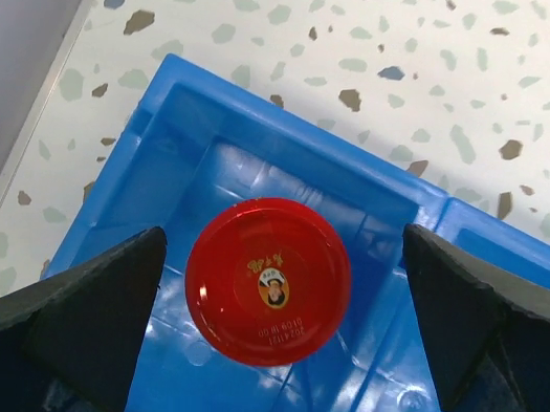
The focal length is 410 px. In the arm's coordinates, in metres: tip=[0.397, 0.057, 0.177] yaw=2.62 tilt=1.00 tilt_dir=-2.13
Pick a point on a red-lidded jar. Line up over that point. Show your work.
Red-lidded jar: at (268, 282)
Spot straight below the gripper: (284, 232)
Offset right in the picture ≈ -0.006 m
Offset up in the picture ≈ -0.020 m
Picture right, in the arm's axes = (cos(yaw), sin(yaw)) = (cos(2.62), sin(2.62)) = (-0.867, 0.498)
Picture up, in the arm's axes = (-sin(yaw), cos(yaw)) = (-0.498, -0.867)
Move = offset right × picture right + offset up × picture up = -0.006 × (-0.867, 0.498) + (-0.020) × (-0.498, -0.867) = (0.015, 0.014) m
Goal = tip + move = (0.397, 0.057) + (0.015, 0.014) = (0.412, 0.071) m
Distance to move = √(0.015² + 0.014²) = 0.021 m
Lined up before the move (within 0.02 m)? 0.021 ≥ 0.02, so no
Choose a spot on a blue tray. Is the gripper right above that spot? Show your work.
Blue tray: at (301, 132)
Spot straight below the gripper: (284, 232)
Offset right in the picture ≈ 0.008 m
Offset up in the picture ≈ 0.046 m
Picture right, in the arm's axes = (cos(yaw), sin(yaw)) = (cos(2.62), sin(2.62)) = (-0.867, 0.498)
Picture up, in the arm's axes = (-sin(yaw), cos(yaw)) = (-0.498, -0.867)
Move = offset right × picture right + offset up × picture up = 0.008 × (-0.867, 0.498) + 0.046 × (-0.498, -0.867) = (-0.030, -0.036) m
Goal = tip + move = (0.397, 0.057) + (-0.030, -0.036) = (0.367, 0.021) m
Distance to move = √((-0.030)² + (-0.036)²) = 0.047 m
Lined up (within 0.02 m)? 0.047 ≥ 0.02, so no
